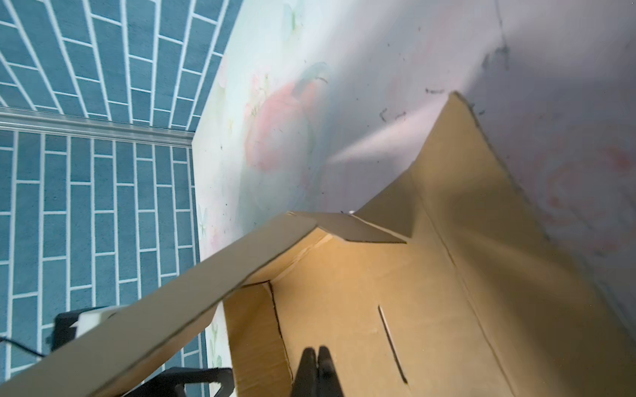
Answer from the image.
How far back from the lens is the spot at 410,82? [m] 0.137
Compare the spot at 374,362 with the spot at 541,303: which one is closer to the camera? spot at 541,303
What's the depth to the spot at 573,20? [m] 0.088
